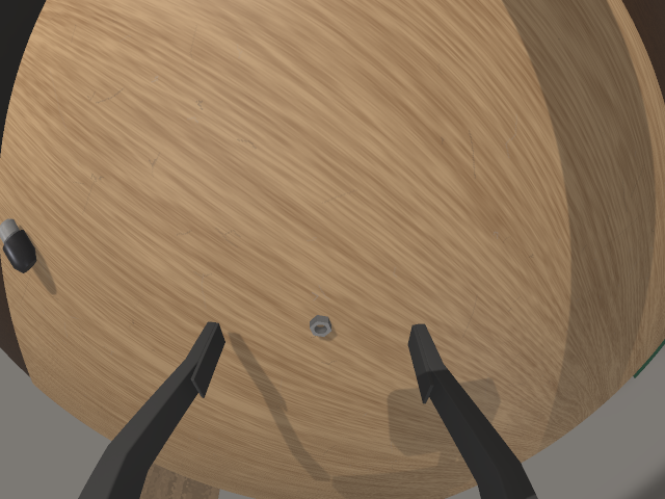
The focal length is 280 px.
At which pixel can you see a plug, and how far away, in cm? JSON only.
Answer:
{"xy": [22, 246], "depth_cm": 9.7}

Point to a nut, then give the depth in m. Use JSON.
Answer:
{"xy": [318, 329], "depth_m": 0.136}

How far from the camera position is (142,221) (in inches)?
4.29

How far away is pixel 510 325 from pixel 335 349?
0.363 feet

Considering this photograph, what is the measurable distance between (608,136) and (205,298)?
0.24 metres

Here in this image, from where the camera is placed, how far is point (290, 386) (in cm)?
16.2

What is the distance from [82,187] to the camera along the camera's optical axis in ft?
0.32

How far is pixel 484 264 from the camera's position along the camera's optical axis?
12.4cm

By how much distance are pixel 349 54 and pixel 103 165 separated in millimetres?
118

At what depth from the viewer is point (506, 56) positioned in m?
0.08

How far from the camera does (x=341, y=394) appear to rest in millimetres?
167

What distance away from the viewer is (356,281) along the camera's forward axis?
0.413ft

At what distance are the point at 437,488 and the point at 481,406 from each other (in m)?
0.32

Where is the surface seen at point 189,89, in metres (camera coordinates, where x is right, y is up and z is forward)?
(-0.055, 0.061, 0.085)

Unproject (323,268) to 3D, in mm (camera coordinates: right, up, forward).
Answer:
(-4, -8, 122)

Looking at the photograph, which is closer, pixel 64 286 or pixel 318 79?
pixel 318 79

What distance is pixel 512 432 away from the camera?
24.0 cm

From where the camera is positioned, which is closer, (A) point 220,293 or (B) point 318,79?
(B) point 318,79

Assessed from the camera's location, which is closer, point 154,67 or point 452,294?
point 154,67
